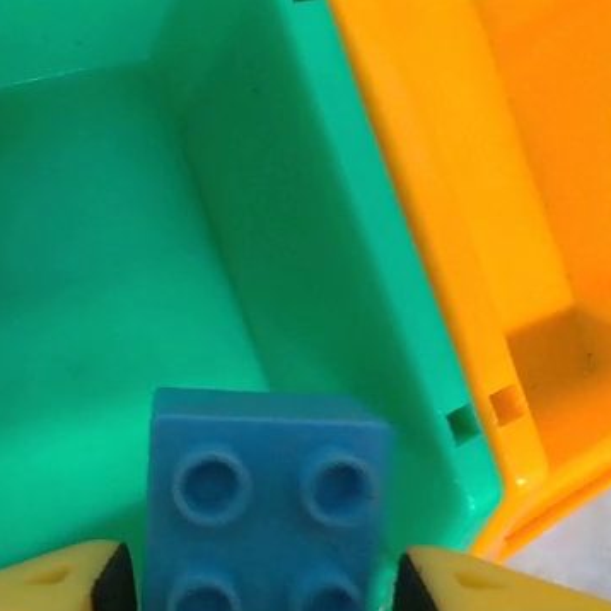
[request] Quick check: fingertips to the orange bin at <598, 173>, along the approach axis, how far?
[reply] Roughly 146 mm ahead of the tips.
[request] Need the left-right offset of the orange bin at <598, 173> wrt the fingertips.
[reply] Should be 107 mm to the right.
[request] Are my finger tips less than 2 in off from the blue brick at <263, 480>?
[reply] yes
